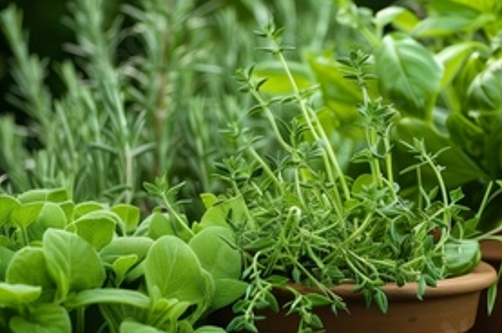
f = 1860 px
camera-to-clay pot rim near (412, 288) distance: 1086 millimeters
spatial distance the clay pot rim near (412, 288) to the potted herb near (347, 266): 45 millimeters
